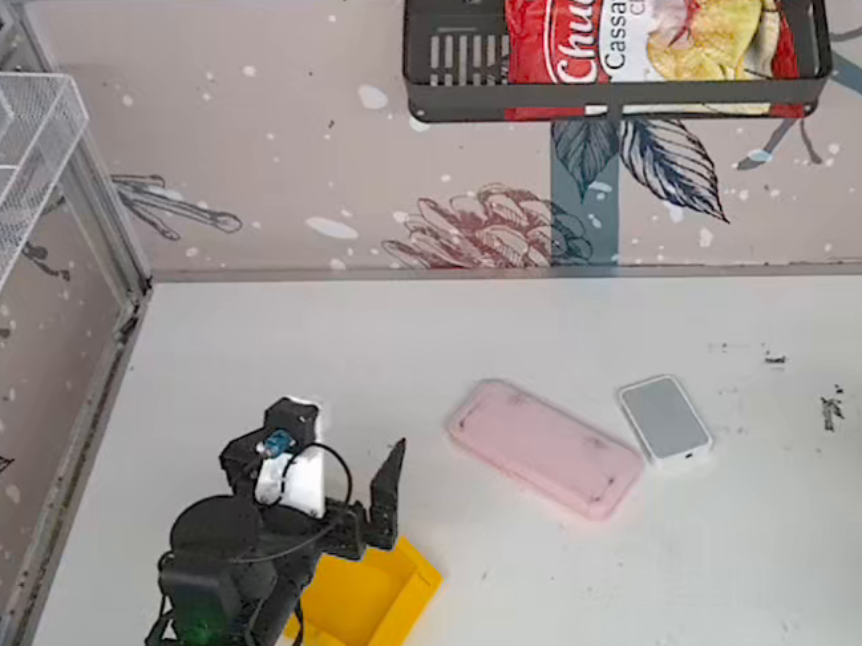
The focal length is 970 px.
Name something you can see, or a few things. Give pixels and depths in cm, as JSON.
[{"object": "small grey white box", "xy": [666, 424], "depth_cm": 106.2}]
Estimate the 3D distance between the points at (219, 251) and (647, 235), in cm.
55.5
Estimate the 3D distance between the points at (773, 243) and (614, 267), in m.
0.208
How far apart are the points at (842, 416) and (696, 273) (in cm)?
28.6
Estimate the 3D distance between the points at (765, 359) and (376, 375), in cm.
46.2
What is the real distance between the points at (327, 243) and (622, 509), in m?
0.531
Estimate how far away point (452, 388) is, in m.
1.108
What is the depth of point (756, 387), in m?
1.116
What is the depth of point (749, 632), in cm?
92.7
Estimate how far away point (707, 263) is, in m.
1.262
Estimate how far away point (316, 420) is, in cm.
68.9
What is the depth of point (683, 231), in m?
1.235
